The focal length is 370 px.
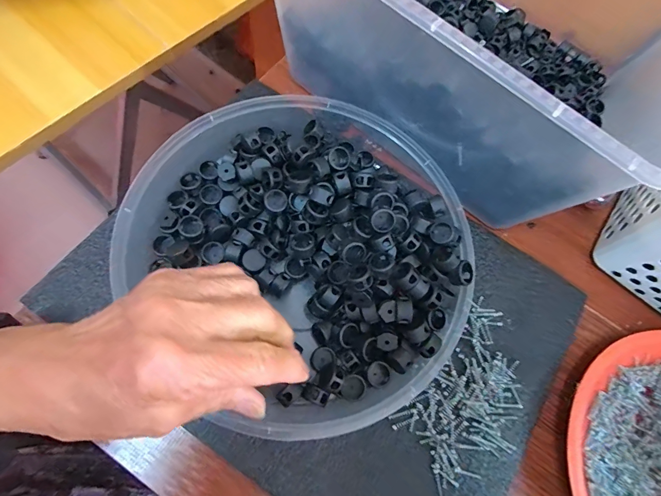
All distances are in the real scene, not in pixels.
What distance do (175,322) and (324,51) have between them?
239 mm

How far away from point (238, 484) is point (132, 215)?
190 millimetres

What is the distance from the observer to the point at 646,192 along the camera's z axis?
0.30 metres

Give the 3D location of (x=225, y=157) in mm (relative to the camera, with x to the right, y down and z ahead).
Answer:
(-79, -68, 281)

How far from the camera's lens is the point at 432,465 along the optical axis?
0.24m

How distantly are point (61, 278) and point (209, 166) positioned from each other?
128 millimetres

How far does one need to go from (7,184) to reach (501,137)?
0.95 m

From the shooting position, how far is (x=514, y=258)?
0.31m

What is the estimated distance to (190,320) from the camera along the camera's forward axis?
16.3cm

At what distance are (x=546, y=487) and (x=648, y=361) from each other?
0.406ft

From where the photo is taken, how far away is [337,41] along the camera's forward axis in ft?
0.92

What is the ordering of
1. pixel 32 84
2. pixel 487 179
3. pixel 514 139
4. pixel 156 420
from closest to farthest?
pixel 156 420 < pixel 514 139 < pixel 487 179 < pixel 32 84

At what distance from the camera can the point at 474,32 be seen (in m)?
0.37

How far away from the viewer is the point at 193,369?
0.15 metres

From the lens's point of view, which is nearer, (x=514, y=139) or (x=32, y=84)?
(x=514, y=139)

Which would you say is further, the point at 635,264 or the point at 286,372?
the point at 635,264

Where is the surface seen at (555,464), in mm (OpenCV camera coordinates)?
(162, 156, 267)

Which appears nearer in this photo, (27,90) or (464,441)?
(464,441)

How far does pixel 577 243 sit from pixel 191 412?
13.22 inches

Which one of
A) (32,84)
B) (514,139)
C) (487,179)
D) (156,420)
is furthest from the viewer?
(32,84)

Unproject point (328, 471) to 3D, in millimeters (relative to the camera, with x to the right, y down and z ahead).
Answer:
(-1, 144, 240)

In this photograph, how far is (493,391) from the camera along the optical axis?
264 millimetres

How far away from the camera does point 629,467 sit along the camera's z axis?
0.26 metres
